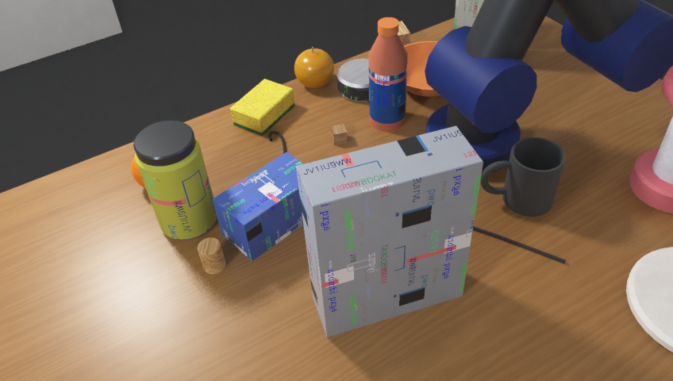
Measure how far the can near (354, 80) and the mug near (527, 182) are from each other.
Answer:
My estimate is 35.6 cm.
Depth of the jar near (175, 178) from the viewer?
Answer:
Looks like 76.2 cm.
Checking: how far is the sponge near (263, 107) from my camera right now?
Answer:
Estimated at 98.8 cm.
